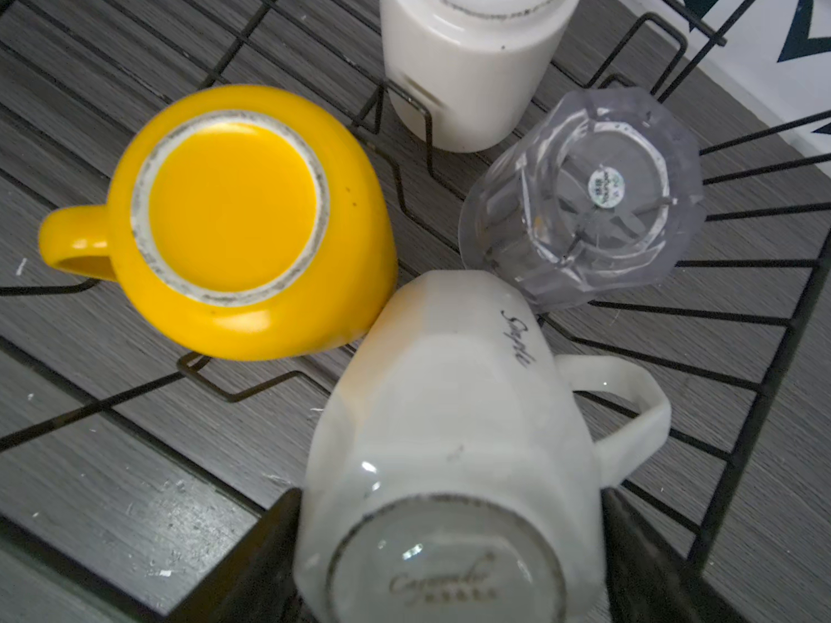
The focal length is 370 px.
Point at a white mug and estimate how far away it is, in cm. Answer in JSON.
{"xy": [459, 473], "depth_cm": 6.5}
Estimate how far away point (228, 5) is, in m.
0.229
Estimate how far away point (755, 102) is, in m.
0.285
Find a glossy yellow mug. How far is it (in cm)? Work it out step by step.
Position in the image: (239, 236)
Edges: (169, 337), (310, 102)
Span in pixels = sqrt((310 - 169)^2 + (337 - 102)^2) = 274 px
Actual span: about 7.1 cm
Distance = focal length * actual span / span in pixels = 370 * 7.1 / 274 = 9.6 cm
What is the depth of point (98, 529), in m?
0.194
